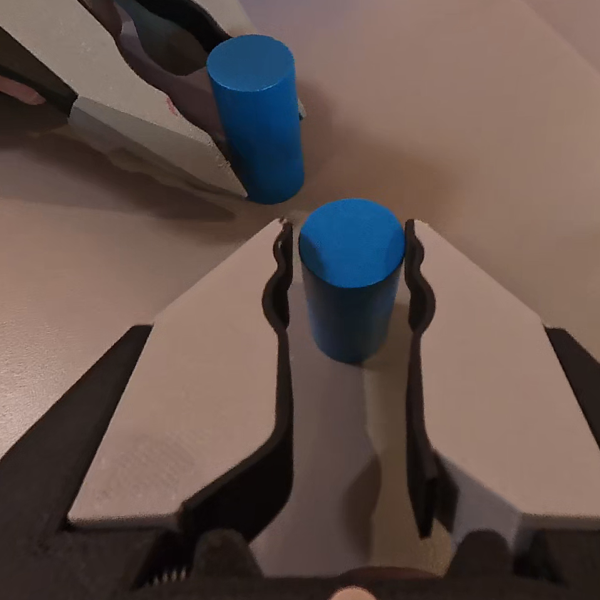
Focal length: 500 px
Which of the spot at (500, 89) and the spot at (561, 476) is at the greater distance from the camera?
The spot at (500, 89), it's more distant.

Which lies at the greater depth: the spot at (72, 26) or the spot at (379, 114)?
The spot at (379, 114), it's more distant.

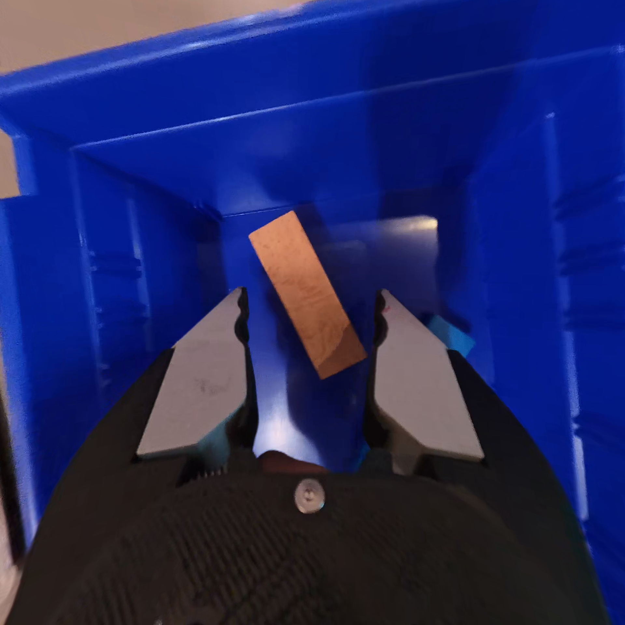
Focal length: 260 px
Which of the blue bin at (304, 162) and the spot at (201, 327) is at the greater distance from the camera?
The blue bin at (304, 162), it's more distant.

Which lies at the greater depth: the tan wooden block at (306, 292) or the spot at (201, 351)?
The tan wooden block at (306, 292), it's more distant.

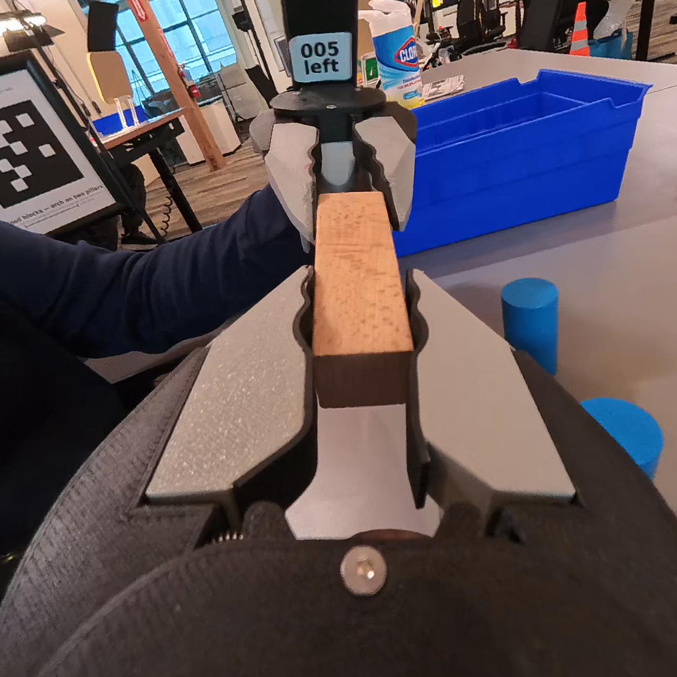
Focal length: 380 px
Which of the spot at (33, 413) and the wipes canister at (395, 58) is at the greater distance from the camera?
The wipes canister at (395, 58), it's more distant.

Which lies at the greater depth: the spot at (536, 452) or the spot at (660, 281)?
The spot at (660, 281), it's more distant.

